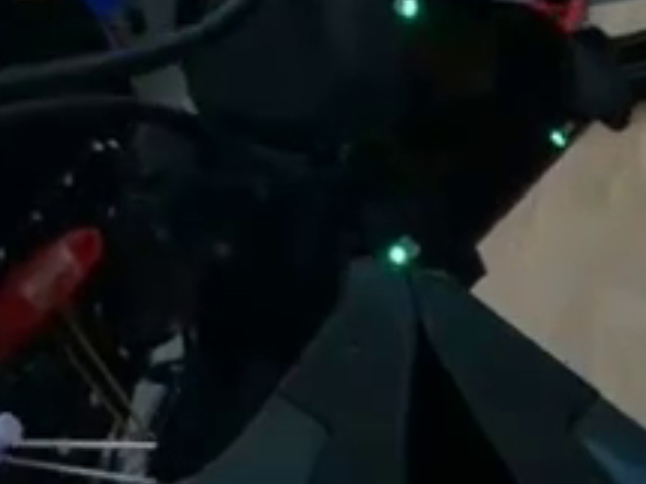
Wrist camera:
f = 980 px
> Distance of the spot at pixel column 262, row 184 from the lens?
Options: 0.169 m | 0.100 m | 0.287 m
0.287 m
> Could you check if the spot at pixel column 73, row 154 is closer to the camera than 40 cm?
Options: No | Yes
No
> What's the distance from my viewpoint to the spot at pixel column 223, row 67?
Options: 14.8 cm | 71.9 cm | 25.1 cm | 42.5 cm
25.1 cm
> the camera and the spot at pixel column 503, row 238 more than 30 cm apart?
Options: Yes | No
Yes
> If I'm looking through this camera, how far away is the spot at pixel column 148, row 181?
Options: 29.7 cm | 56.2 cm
29.7 cm
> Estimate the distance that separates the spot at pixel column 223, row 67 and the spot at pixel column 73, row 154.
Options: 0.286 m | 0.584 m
0.286 m
